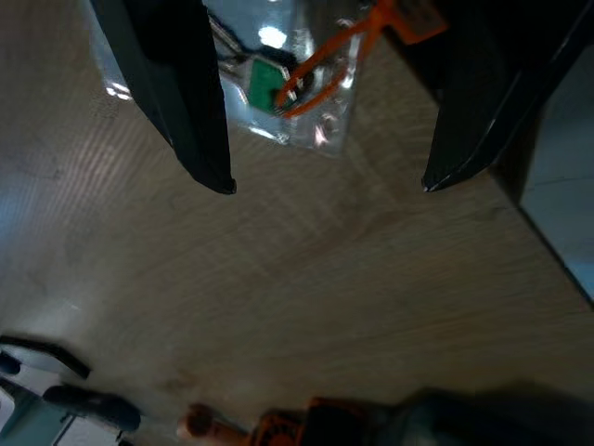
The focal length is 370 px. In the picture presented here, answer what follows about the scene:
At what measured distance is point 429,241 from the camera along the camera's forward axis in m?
0.173

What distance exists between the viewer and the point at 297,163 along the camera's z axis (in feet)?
0.546

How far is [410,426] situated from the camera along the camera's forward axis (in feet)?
0.889

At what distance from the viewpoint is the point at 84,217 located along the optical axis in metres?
0.271

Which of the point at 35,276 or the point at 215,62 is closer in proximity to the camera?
the point at 215,62

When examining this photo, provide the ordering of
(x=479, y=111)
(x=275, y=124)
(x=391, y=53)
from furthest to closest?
(x=275, y=124)
(x=391, y=53)
(x=479, y=111)

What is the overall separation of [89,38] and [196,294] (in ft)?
0.632

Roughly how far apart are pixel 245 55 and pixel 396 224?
0.317ft

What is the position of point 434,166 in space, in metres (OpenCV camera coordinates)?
(0.039, -0.018, 0.104)

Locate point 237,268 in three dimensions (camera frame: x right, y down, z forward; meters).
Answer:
(-0.040, 0.026, 0.248)

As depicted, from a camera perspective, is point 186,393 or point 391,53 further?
point 186,393

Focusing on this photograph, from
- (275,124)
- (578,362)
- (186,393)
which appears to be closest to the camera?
(275,124)

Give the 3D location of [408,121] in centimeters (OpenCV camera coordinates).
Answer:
(4.1, -4.0, 13.6)

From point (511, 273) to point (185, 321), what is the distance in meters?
0.278

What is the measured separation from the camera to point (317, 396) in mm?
366

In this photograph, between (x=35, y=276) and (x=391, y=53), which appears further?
(x=35, y=276)

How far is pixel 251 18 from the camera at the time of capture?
0.128 meters

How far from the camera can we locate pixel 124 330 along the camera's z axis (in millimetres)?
431

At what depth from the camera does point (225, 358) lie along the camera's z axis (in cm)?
37.9

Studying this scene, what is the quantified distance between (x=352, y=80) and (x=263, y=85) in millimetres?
33

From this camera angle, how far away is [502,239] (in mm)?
159

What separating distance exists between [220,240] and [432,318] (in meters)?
0.134

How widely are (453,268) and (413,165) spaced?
0.063 metres
